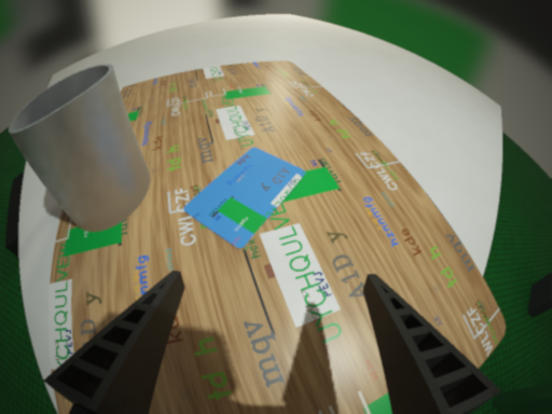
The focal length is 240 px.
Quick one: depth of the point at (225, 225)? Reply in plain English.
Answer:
Maybe 0.153m.
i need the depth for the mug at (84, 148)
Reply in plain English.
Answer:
The camera is 0.098m from the mug at (84, 148).
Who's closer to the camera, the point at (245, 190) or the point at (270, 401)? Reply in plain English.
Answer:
The point at (270, 401), I think.
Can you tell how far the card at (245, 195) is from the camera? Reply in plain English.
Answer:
0.170m or so.
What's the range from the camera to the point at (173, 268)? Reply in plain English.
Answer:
0.132m.
